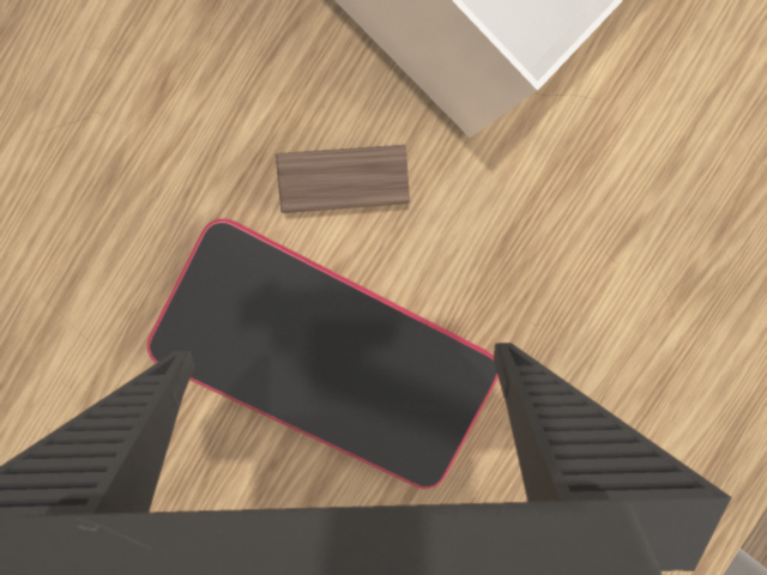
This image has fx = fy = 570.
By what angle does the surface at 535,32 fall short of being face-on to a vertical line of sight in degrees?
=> 0°
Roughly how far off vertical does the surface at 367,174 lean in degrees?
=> 90°
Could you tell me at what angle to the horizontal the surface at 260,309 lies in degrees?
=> 0°
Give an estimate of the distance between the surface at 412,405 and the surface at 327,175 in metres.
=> 0.117 metres
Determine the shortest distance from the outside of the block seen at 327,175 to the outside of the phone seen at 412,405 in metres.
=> 0.014 metres
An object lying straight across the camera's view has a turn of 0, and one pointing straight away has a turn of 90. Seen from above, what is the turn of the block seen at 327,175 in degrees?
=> 5°
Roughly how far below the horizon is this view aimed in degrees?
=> 83°
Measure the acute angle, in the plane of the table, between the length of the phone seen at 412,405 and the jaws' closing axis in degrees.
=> 29°
